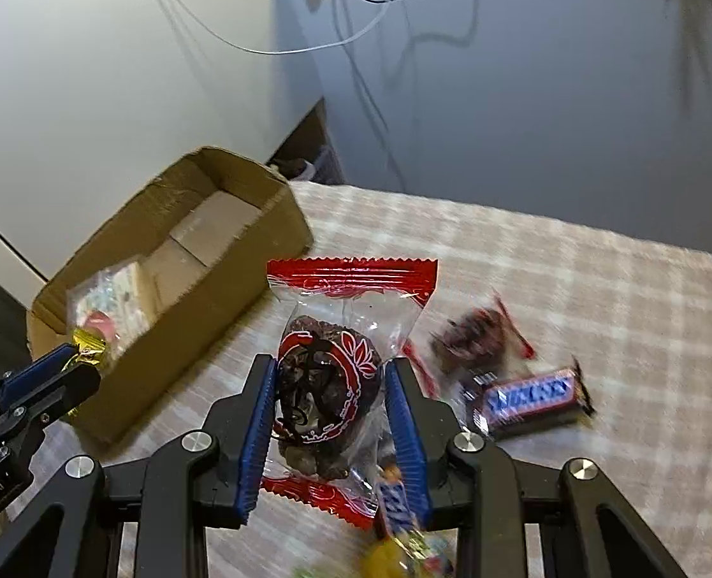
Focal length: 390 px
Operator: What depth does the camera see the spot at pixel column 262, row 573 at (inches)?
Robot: 7.3
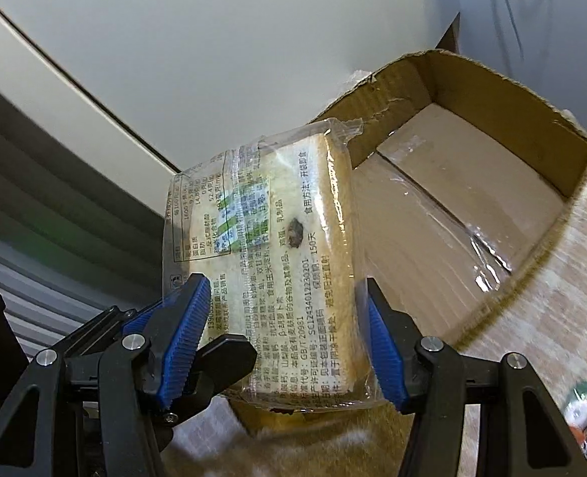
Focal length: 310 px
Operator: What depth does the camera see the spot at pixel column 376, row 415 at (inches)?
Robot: 6.7
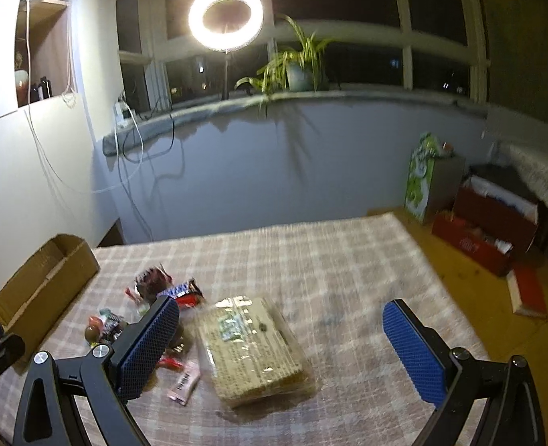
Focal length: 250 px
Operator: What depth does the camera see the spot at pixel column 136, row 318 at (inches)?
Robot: 11.1
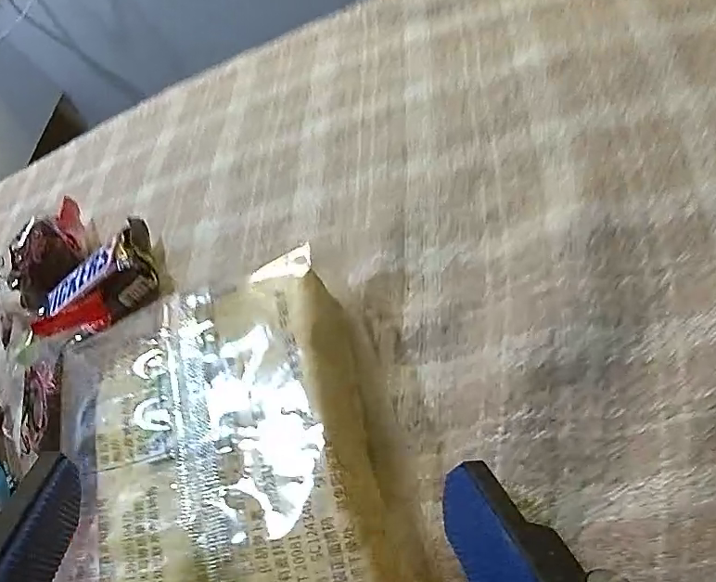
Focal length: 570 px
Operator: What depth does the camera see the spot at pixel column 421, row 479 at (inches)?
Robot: 5.4
